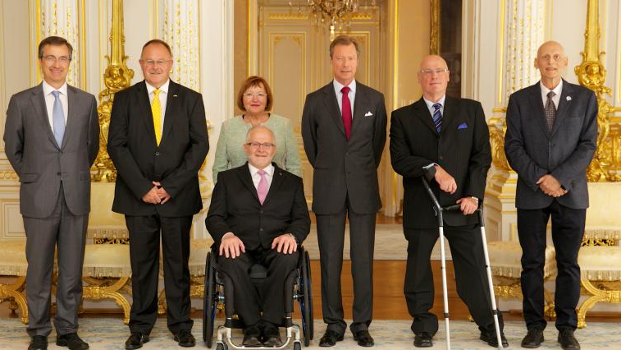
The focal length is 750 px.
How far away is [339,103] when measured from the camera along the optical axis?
166 inches

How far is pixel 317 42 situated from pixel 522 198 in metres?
6.97

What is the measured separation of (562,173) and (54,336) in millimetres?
2983

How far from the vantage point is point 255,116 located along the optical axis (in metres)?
4.45

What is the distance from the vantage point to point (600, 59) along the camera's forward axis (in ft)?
19.3

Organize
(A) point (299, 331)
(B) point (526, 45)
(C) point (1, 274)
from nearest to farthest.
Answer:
(A) point (299, 331) < (C) point (1, 274) < (B) point (526, 45)

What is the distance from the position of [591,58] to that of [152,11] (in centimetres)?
342

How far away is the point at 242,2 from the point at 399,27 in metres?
2.17

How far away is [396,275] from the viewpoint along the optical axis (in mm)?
6527

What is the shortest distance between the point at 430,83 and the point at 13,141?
7.41ft

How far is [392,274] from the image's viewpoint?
661cm

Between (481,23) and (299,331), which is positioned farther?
(481,23)

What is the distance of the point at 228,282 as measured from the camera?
150 inches

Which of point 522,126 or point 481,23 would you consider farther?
point 481,23

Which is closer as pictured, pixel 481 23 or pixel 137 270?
pixel 137 270

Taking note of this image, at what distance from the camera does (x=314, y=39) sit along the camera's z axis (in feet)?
35.3

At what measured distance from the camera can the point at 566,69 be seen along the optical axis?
6.06 meters

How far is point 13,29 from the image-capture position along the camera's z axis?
22.1 ft

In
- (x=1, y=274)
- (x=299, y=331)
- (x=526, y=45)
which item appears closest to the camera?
(x=299, y=331)

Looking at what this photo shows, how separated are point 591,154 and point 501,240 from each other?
5.76 ft

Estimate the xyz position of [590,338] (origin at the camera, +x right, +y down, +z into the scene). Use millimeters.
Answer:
(1621, 948, 4371)

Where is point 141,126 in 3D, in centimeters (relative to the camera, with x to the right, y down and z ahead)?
(-92, -27, 412)

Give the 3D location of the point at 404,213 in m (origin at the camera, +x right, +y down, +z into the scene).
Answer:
(0.53, 0.21, 4.21)
